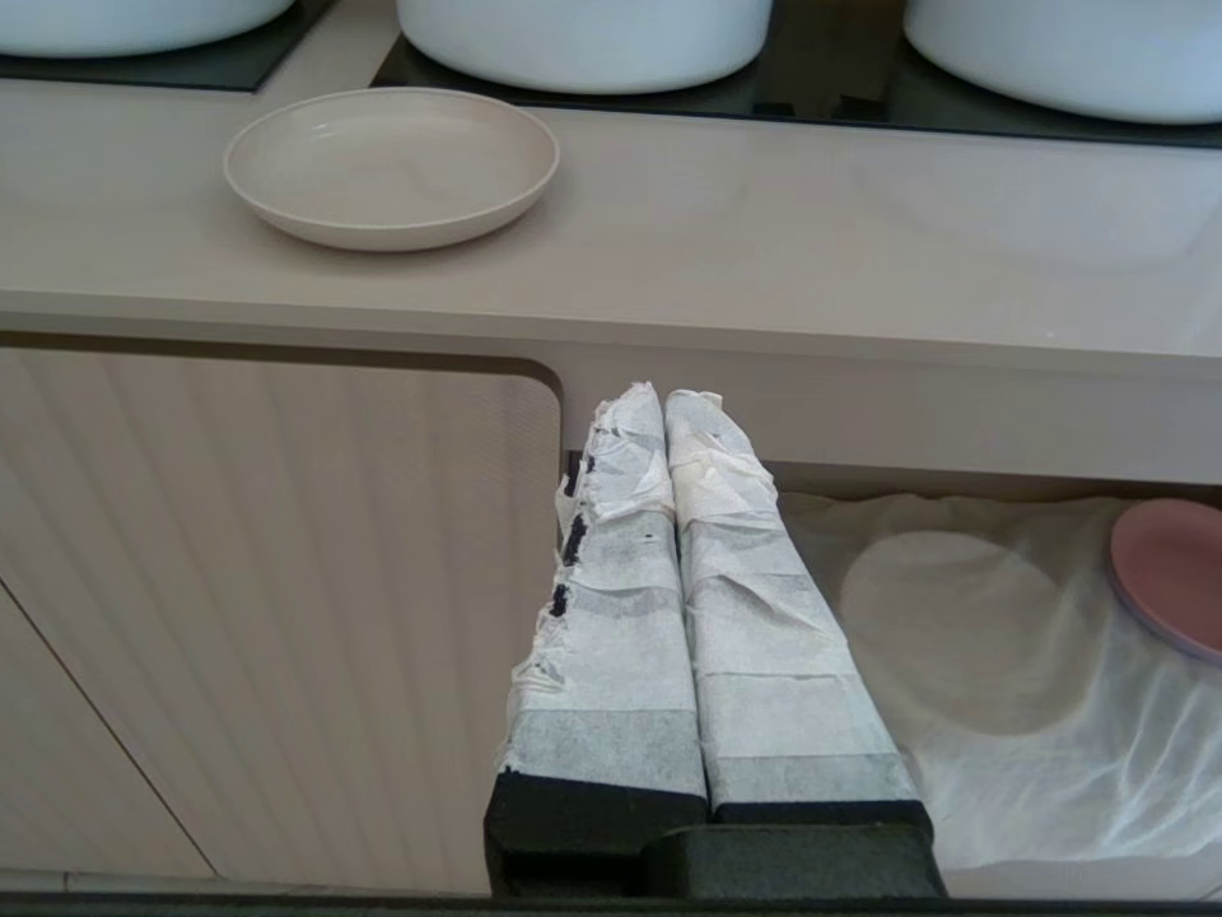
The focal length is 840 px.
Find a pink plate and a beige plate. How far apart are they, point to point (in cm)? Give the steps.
Pink plate: at (1217, 587), depth ≈ 84.6 cm
Beige plate: at (385, 170), depth ≈ 53.0 cm
Difference in the image plane ≈ 82.6 cm
Depth difference = 84.6 − 53.0 = 31.6 cm
Straight-line distance = √(difference in the image plane² + depth difference²) = √(82.6² + 31.6²) = 88.4 cm
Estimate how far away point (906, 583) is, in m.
0.860
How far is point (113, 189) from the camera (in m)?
0.502
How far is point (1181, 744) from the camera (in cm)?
77.6
